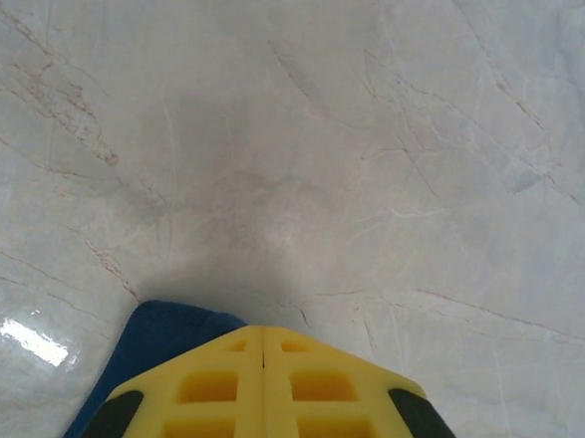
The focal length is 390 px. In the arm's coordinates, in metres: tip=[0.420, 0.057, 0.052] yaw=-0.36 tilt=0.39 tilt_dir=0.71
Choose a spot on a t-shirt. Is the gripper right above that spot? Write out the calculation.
T-shirt: pixel (161, 328)
Spot straight below the gripper: (243, 301)
Offset right in the image ≈ -0.026 m
Offset up in the image ≈ -0.003 m
Image right, in the arm's axes = (cos(yaw), sin(yaw)) = (cos(-0.36), sin(-0.36)) = (0.936, -0.352)
Image up, in the arm's axes = (-sin(yaw), cos(yaw)) = (0.352, 0.936)
Move = offset right × image right + offset up × image up = -0.026 × (0.936, -0.352) + (-0.003) × (0.352, 0.936) = (-0.025, 0.006) m
New position = tip + move = (0.420, 0.057) + (-0.025, 0.006) = (0.395, 0.063) m
Length of the move = √((-0.025)² + 0.006²) = 0.026 m
Lined up (within 0.02 m)? 0.026 ≥ 0.02, so no
